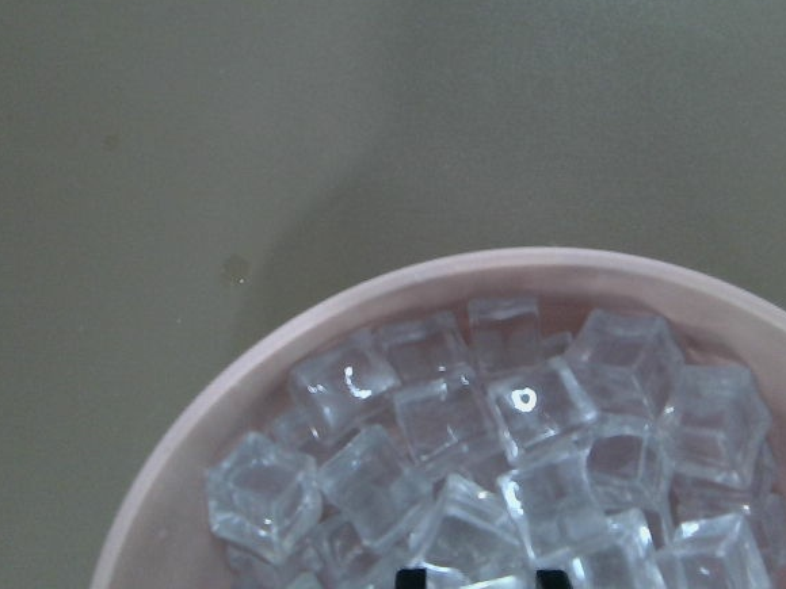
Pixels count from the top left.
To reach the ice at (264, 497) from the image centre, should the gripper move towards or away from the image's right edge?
away from
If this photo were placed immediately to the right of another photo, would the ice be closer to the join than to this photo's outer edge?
yes
